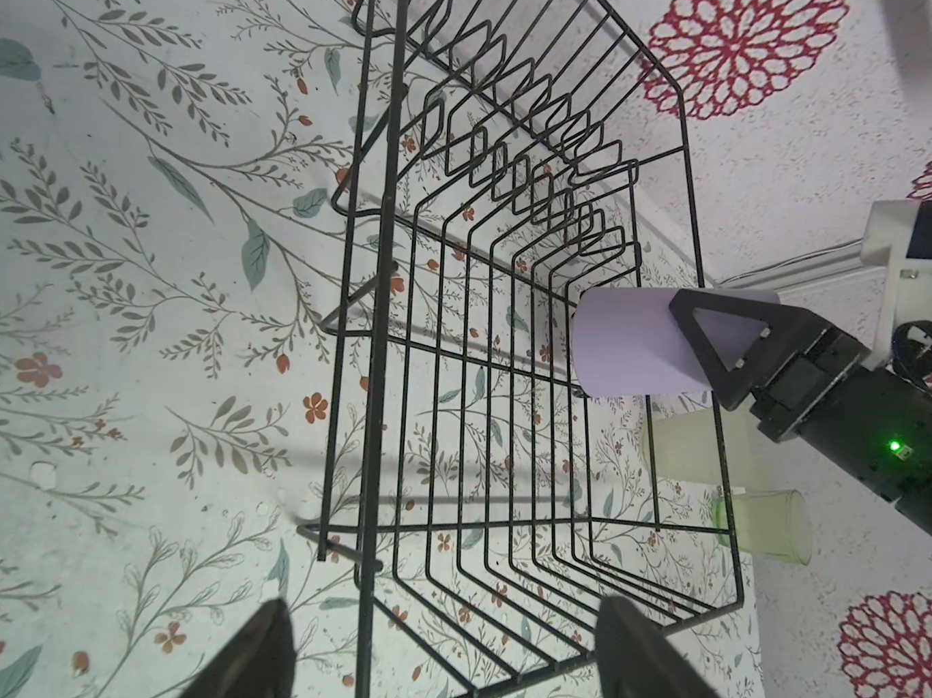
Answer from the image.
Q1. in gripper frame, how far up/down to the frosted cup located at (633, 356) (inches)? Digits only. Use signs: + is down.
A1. 2.4

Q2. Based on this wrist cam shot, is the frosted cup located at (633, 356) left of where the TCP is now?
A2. no

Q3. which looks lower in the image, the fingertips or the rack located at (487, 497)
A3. the fingertips

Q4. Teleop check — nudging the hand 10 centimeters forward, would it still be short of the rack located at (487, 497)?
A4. yes

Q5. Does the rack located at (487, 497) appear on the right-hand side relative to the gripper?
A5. yes

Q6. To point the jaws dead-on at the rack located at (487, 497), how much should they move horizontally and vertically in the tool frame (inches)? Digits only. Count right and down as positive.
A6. [1.2, 6.3]

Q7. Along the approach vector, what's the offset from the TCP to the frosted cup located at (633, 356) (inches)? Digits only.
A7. 9.5

